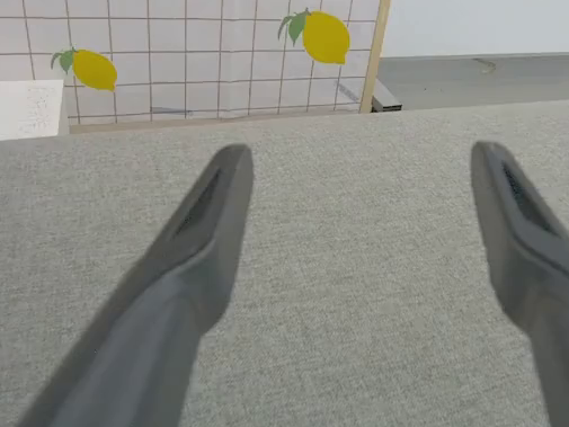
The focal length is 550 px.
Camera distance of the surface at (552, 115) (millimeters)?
It's 396 mm away.
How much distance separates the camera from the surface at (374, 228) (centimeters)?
About 26.7 cm from the camera.
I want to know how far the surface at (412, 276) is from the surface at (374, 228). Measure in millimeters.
approx 34 mm
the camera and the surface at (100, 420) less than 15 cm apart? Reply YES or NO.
YES
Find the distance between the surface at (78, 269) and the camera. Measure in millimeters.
Close to 238 mm.
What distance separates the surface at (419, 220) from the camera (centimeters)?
27.3 cm from the camera.
